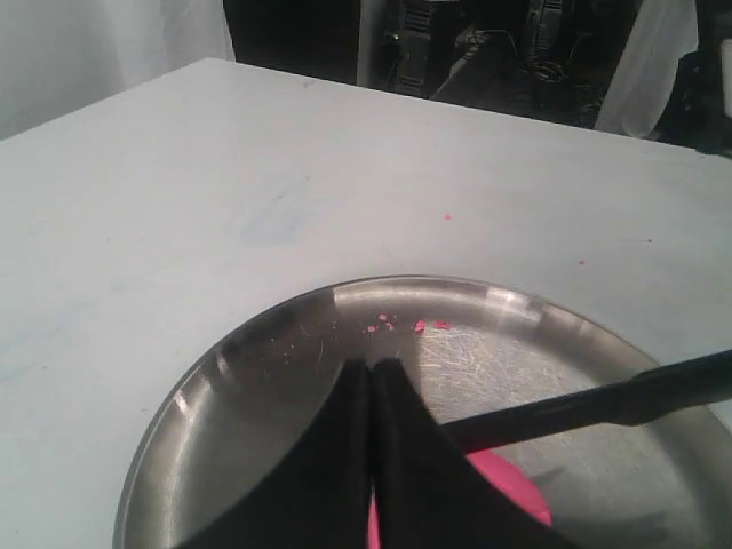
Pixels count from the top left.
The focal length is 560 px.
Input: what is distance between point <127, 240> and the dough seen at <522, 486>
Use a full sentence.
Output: The Euclidean distance from point <127, 240> to the dough seen at <522, 486> measures 303 mm.
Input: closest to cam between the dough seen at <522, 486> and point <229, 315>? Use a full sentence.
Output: Between the dough seen at <522, 486> and point <229, 315>, the one more in the foreground is the dough seen at <522, 486>.
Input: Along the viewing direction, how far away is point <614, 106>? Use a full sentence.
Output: In this image, the depth of point <614, 106> is roughly 1598 mm.
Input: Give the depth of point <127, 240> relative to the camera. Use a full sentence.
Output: The distance between the lens and point <127, 240> is 392 mm.
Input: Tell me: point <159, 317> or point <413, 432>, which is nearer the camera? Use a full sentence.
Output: Checking point <159, 317> against point <413, 432>, the one with less depth is point <413, 432>.
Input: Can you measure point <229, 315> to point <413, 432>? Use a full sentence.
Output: From point <229, 315> to point <413, 432> it is 263 mm.
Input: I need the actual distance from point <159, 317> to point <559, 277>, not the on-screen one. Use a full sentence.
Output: The Euclidean distance from point <159, 317> to point <559, 277> measures 254 mm.
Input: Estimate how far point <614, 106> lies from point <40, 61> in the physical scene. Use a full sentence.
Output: Point <614, 106> lies at a distance from point <40, 61> of about 1479 mm.
